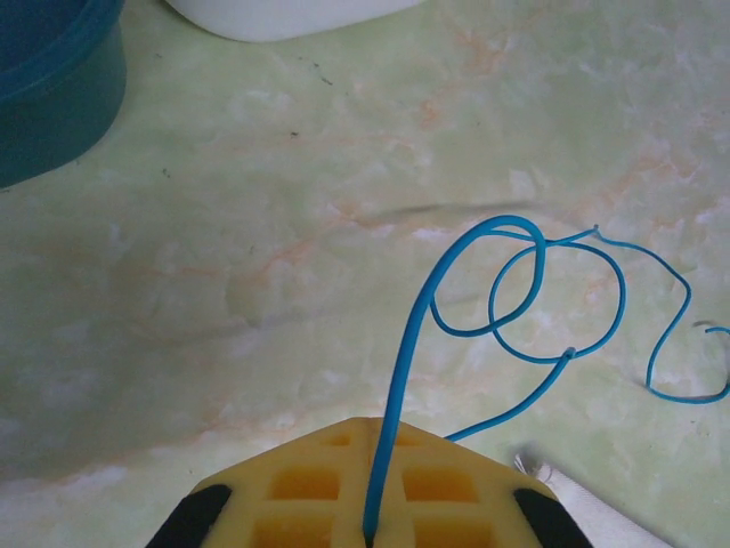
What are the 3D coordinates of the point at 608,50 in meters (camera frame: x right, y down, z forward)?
(0.139, -0.128, 0.254)

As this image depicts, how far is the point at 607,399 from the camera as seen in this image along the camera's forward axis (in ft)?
0.696

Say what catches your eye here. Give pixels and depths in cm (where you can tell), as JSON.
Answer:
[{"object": "blue cable", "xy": [402, 365]}, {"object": "table", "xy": [229, 228], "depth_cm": 17.1}]

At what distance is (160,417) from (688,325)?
0.258 metres

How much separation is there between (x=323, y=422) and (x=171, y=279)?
0.253ft

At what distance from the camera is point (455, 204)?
204 mm

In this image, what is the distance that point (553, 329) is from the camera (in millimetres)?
209

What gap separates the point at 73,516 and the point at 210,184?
12.0 centimetres

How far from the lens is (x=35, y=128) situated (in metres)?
0.119

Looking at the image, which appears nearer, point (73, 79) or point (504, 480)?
point (504, 480)

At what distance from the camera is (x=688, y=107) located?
10.55 inches

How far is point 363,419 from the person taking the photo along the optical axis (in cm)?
8.9

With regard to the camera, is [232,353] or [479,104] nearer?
[232,353]

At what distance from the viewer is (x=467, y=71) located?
0.219m

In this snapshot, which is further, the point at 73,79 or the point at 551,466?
the point at 551,466

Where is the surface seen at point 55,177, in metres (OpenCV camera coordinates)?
(-0.108, -0.033, 0.155)

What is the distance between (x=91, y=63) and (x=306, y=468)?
0.112 m

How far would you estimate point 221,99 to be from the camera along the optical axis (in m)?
0.178
